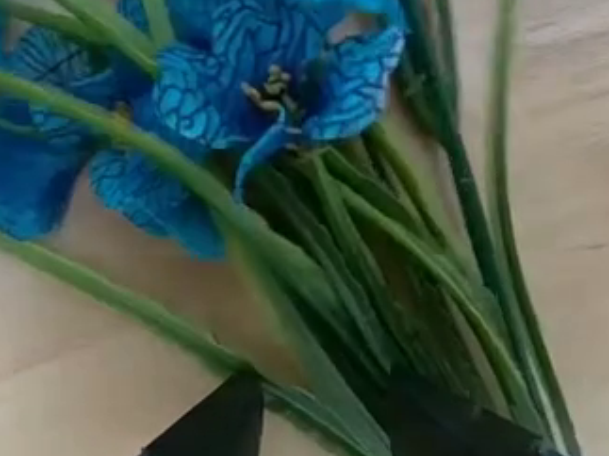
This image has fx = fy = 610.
Switching this landscape shot to portrait by rotating it 90 degrees to the right, is the blue flowers at (x=215, y=95) above or below the green stems at (x=466, y=296)? above
Scanning the photo from right to left, which object comes up first: the blue flowers at (x=215, y=95) or the green stems at (x=466, y=296)? the green stems
